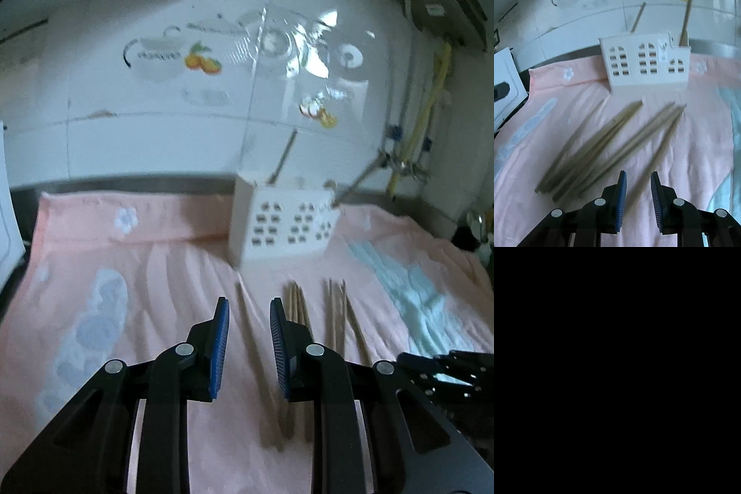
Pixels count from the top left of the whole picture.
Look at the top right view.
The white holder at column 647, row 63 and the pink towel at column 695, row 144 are 7.7 in apart.
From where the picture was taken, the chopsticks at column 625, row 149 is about 8.0 in away.
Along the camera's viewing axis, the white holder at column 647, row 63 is 11.1 in out.
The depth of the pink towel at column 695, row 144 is 7.2 in.
